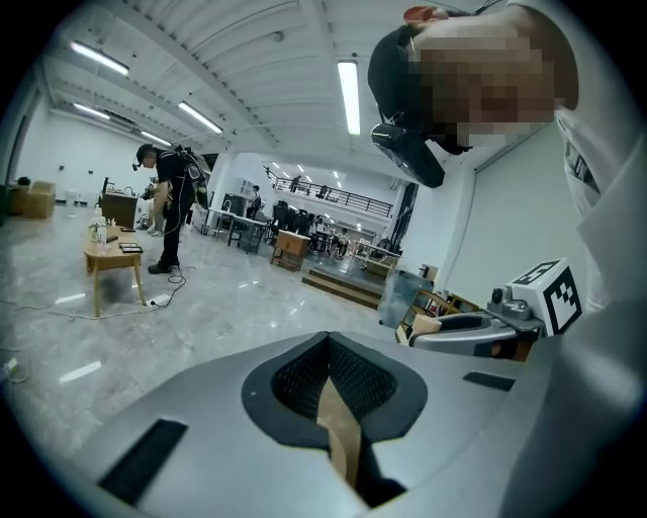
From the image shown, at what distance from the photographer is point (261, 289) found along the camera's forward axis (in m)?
1.85

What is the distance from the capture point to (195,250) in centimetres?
227.6

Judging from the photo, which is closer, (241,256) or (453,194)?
(453,194)

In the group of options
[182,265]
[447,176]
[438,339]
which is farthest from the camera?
[447,176]

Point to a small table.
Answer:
(113, 261)

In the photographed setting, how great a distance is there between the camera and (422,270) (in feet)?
6.56

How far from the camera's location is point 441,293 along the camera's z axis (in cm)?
169.6

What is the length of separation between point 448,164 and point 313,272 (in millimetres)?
3132

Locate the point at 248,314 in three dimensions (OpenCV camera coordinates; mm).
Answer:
(-710, 525, 1291)

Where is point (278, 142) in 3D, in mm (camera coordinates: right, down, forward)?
(-1131, -2851, 3157)

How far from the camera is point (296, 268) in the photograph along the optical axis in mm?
3172

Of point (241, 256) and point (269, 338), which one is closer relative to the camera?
point (269, 338)

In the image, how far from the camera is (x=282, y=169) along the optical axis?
4.51 meters

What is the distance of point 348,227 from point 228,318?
4148 millimetres

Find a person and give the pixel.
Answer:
(171, 207)

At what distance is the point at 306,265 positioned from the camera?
3.31 m

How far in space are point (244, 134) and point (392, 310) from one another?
15.552ft

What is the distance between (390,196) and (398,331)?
3.91 meters

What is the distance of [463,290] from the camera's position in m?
1.34
